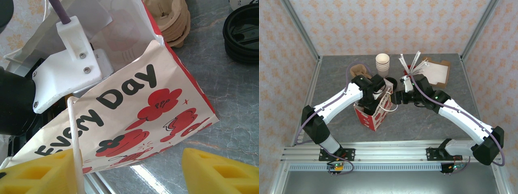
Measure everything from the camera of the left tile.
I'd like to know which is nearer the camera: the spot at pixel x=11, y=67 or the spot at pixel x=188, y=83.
The nearer one is the spot at pixel x=188, y=83.

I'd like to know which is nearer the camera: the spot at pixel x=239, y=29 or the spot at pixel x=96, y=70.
The nearer one is the spot at pixel x=96, y=70.

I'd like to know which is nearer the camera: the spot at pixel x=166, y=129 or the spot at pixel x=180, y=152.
The nearer one is the spot at pixel x=166, y=129.

